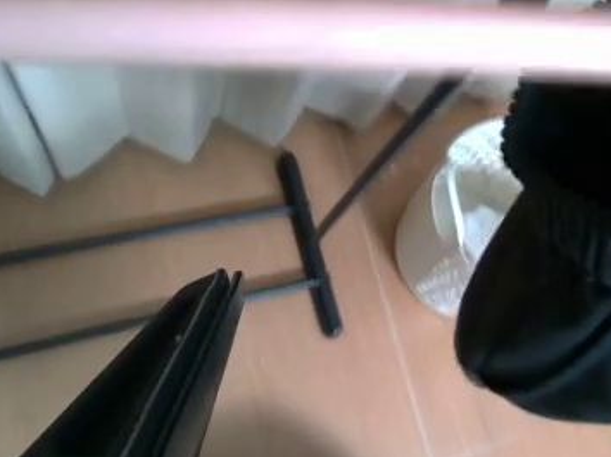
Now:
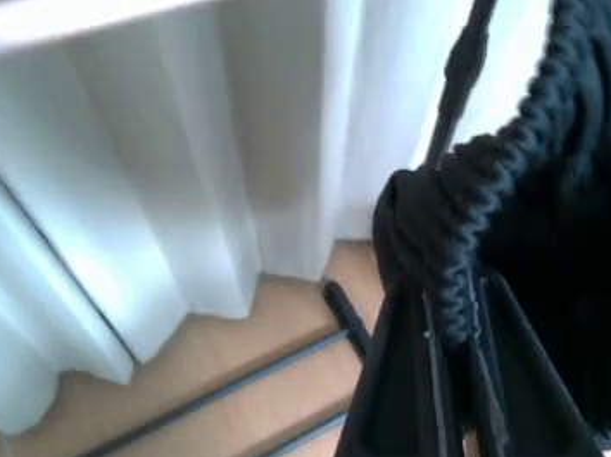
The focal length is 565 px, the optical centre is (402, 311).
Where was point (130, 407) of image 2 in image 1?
[40, 223]
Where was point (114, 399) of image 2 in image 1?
[24, 209]
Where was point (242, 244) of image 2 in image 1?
[207, 83]
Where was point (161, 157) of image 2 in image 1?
out of view
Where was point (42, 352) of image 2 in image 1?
out of view
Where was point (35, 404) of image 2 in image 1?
out of view
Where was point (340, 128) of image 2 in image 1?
out of view
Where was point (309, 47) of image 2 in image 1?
out of view
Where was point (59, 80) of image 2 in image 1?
out of view
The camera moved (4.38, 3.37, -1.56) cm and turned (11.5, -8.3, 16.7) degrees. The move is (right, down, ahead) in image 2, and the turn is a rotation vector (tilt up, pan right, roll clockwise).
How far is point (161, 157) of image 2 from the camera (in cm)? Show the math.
Same point in image 1: out of view, so can't triangulate
Depth: about 80.2 cm
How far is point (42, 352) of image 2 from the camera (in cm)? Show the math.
Same point in image 1: out of view, so can't triangulate
Depth: about 104.1 cm
